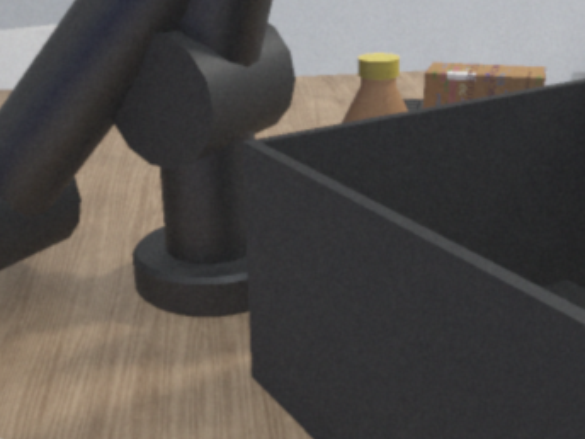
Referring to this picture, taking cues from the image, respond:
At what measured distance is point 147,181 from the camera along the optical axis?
3.175 feet

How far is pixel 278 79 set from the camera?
660 mm

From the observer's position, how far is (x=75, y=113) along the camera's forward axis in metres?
0.622

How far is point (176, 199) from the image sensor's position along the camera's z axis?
2.180 feet

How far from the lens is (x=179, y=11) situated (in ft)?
1.952

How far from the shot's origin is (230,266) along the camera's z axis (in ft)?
2.209
